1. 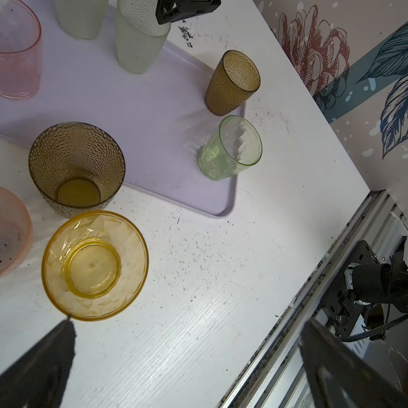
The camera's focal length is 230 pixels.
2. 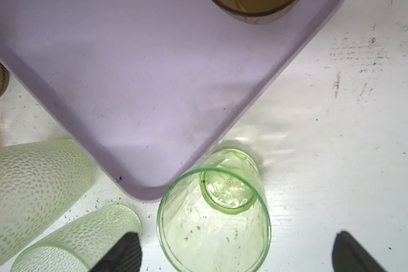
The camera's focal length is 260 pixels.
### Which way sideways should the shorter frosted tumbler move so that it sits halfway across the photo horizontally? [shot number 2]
right

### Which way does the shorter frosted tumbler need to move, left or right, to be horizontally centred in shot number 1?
right

